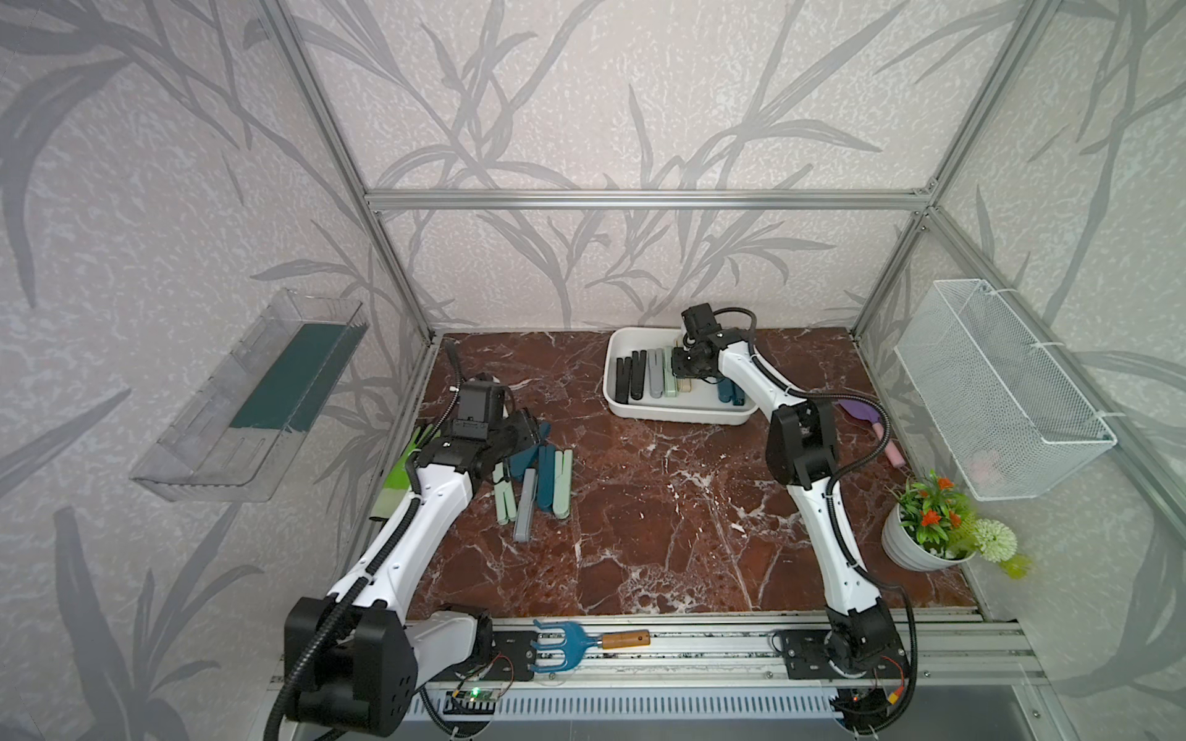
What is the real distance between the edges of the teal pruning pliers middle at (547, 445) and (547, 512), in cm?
14.2
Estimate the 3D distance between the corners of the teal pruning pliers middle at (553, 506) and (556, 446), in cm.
12.8
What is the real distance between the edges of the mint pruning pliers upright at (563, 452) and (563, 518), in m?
0.14
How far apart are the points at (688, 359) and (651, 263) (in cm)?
29.1
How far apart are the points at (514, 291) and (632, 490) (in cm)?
59.0
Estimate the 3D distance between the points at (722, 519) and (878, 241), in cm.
74.3
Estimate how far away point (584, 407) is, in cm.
108.1
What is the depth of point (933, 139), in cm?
88.8
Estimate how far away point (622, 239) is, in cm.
105.9
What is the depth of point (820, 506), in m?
0.68
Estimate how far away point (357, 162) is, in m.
0.91
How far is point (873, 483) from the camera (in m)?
0.95
